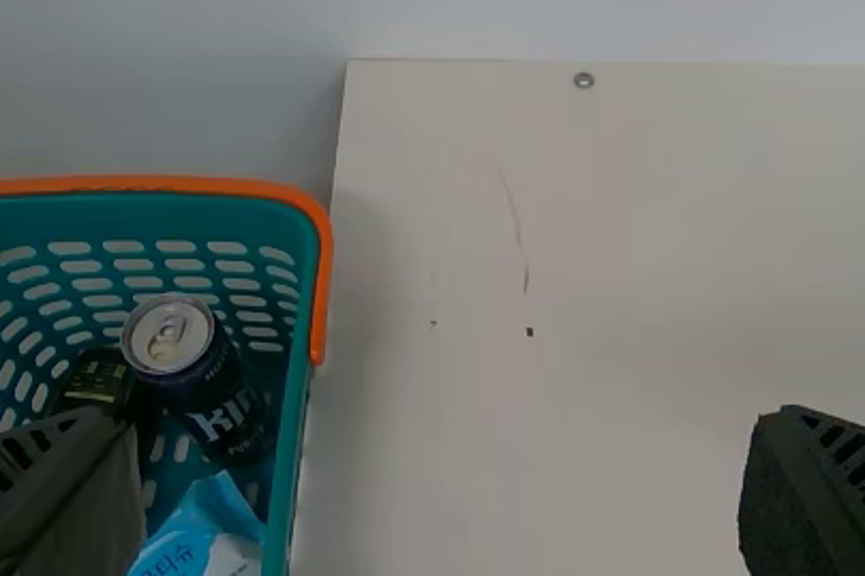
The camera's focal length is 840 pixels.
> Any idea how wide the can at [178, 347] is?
1.9 in
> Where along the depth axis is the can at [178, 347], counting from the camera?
19.0 in
